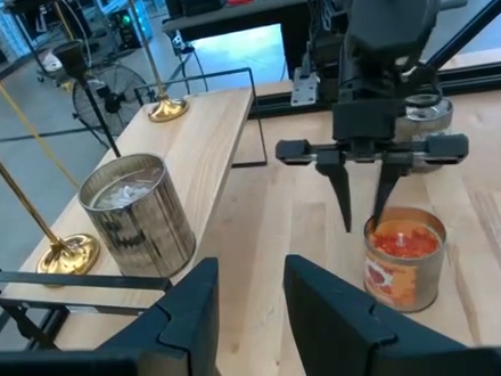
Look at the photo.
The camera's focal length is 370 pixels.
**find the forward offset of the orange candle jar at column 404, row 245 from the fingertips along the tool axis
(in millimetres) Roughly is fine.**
240 millimeters

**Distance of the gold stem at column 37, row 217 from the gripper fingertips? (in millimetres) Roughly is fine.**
316 millimeters

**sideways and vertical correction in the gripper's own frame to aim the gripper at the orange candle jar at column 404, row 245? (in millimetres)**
Right 183 millimeters, down 111 millimeters

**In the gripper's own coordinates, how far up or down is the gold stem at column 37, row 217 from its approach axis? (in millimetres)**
Down 81 millimeters

